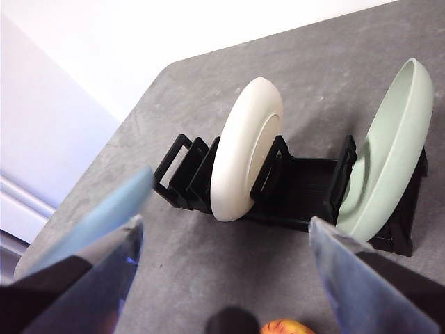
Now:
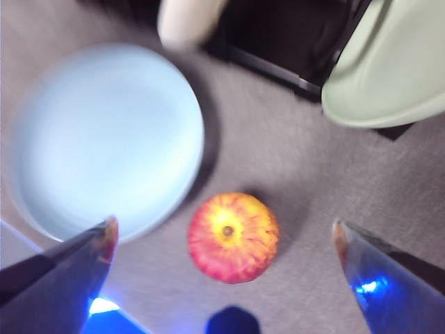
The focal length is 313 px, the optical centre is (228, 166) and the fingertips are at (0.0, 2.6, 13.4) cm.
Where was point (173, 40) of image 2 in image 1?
[222, 220]
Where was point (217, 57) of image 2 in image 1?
[262, 224]
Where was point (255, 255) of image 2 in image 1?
out of view
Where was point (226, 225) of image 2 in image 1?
out of view
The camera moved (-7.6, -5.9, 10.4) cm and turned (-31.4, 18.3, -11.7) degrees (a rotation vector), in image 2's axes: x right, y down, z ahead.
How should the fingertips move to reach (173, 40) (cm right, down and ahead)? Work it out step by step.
Same point in image 1: (222, 220)
Lens distortion: small
With the camera's turn undone = (222, 220) rotated by (31.4, -18.3, 11.7) degrees = (119, 25)
Parallax in x = 119 - 173 = -54 px
Pixels from centre = 119 - 228 = -109 px
Depth = (focal length * move right - pixels from centre * move ahead) / parallax = (313 * (-7.6) - (-109) * 10.4) / (-54) = (-2378.8 - (-1133.6)) / (-54) = -1245.2 / (-54) = 23.1 cm
Right of the camera = (x - centre x) * depth / focal length = (173 - 228) * 23.1 / 313 = -4.1 cm
Down from the camera = (y - centre y) * depth / focal length = (40 - 166) * 23.1 / 313 = -9.3 cm
Offset = (right, down, depth) - fingertips = (-4.1, -9.3, 23.1) - (0.0, 2.6, 13.4) = (-4.1, -11.9, 9.7) cm
Would the fingertips close on that exact spot? no
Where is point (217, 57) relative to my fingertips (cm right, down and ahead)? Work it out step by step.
Same point in image 1: (262, 224)
Lens distortion: small
With the camera's turn undone = (262, 224) rotated by (31.4, -18.3, 11.7) degrees = (164, 41)
Parallax in x = 164 - 217 = -53 px
Pixels from centre = 164 - 228 = -64 px
Depth = (focal length * move right - pixels from centre * move ahead) / parallax = (313 * (-7.6) - (-64) * 10.4) / (-53) = (-2378.8 - (-665.6)) / (-53) = -1713.2 / (-53) = 32.3 cm
Right of the camera = (x - centre x) * depth / focal length = (217 - 228) * 32.3 / 313 = -1.1 cm
Down from the camera = (y - centre y) * depth / focal length = (57 - 166) * 32.3 / 313 = -11.2 cm
Offset = (right, down, depth) - fingertips = (-1.1, -11.2, 32.3) - (0.0, 2.6, 13.4) = (-1.1, -13.8, 18.9) cm
Would the fingertips close on that exact spot? no
